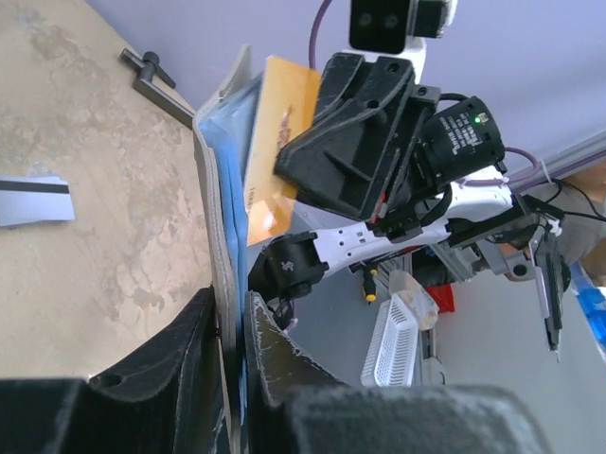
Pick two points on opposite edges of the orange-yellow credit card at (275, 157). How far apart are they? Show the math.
Physical size ≈ 8.4 cm
Edges: (257, 242), (295, 63)
Apparent size = √((295 − 257)² + (242 − 63)²) = 183 px
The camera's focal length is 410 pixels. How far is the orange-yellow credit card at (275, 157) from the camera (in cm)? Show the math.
Distance from the camera = focal length × physical size ÷ apparent size = 410 × 8.4 ÷ 183 = 18.8 cm
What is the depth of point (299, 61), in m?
0.70
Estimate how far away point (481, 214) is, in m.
0.51
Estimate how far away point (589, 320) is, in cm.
235.7
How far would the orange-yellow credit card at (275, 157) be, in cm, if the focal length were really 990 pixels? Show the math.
Distance from the camera = focal length × physical size ÷ apparent size = 990 × 8.4 ÷ 183 = 45.4 cm
